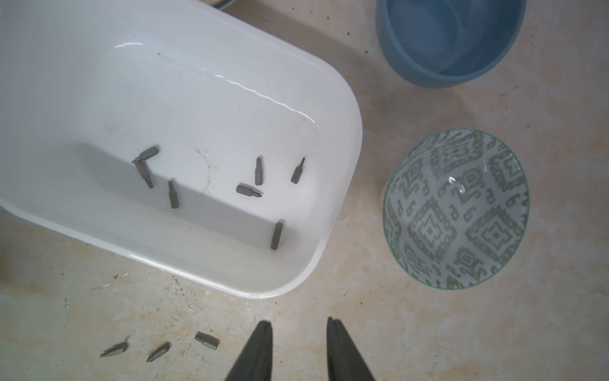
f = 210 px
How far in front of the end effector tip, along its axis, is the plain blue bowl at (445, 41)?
18.7 centimetres

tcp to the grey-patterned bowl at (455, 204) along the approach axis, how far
12.4 centimetres

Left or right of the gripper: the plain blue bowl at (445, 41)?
right

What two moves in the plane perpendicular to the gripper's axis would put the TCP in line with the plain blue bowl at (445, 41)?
13.3 centimetres to the right, 12.3 centimetres up

